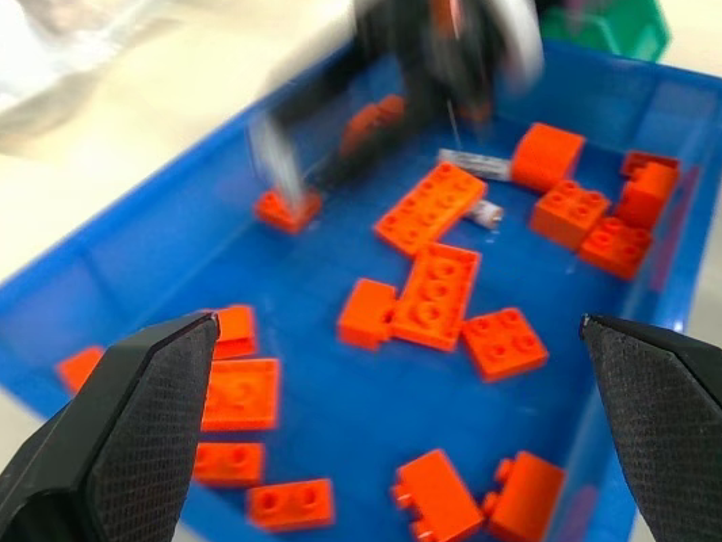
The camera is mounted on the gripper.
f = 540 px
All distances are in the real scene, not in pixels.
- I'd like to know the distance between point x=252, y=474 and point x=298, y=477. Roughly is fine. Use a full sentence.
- The segment joining point x=252, y=474 and point x=298, y=477 has a length of 2 cm.
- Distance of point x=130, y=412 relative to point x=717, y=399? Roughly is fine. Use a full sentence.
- The vector from point x=717, y=399 to point x=130, y=412 has a length of 7 cm.
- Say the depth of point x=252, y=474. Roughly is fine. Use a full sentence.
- The distance from the camera to point x=252, y=474 comes out to 19 cm.
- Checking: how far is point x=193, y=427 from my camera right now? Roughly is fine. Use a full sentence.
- From where the picture was taken, point x=193, y=427 is about 9 cm away.
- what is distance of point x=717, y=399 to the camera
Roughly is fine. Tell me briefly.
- The camera is separated from point x=717, y=399 by 7 cm.
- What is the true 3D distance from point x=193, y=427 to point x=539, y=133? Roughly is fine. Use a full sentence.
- Measured point to point, point x=193, y=427 and point x=539, y=133 are 28 cm apart.
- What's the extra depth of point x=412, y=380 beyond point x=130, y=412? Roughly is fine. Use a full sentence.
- Taking point x=130, y=412 as the reference, point x=412, y=380 is farther away by 17 cm.
